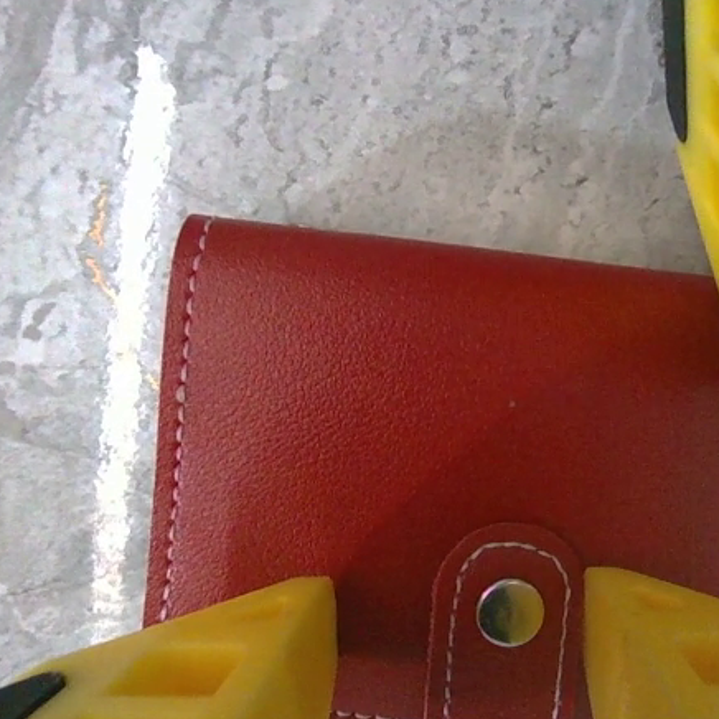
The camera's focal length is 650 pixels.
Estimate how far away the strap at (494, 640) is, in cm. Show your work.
Real size ≈ 2.1 cm
Edges: (429, 636), (574, 645)
Apparent size = √((574 - 429)² + (645 - 636)²) = 145 px
Depth = focal length · real size / apparent size = 650 · 2.1 / 145 = 9.4 cm
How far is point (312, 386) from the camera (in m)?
0.09
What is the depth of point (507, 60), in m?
0.11
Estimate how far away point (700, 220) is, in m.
0.09
